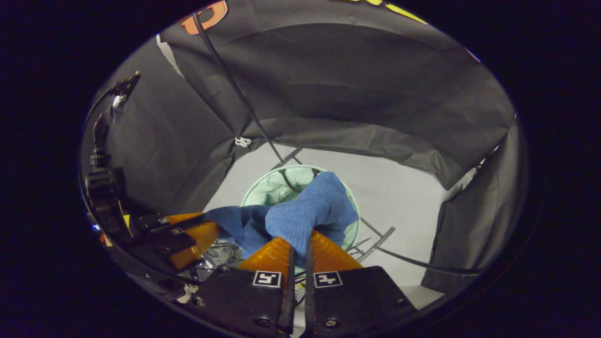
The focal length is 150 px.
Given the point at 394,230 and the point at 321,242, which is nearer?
the point at 321,242

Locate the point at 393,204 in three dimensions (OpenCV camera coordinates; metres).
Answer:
(0.507, 0.200, 0.703)

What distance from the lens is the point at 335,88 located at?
47.4 centimetres

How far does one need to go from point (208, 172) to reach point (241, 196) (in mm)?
364

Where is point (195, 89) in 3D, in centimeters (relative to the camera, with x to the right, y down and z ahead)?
(-51.0, -45.4, 47.5)

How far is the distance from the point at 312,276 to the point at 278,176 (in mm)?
432

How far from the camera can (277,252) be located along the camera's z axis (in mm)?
100

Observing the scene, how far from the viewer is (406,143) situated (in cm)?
68.1

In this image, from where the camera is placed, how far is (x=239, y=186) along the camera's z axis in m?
1.07

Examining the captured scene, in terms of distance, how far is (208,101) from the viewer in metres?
0.60

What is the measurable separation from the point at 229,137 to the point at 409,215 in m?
1.27

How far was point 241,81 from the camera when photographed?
1.523 ft

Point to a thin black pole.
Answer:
[240,96]

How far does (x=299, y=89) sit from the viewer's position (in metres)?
0.51

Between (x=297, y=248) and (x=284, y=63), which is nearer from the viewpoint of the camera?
(x=297, y=248)

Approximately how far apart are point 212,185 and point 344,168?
1.03 meters

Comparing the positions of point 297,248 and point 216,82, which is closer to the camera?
point 297,248

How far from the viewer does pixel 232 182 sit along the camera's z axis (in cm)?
110.6
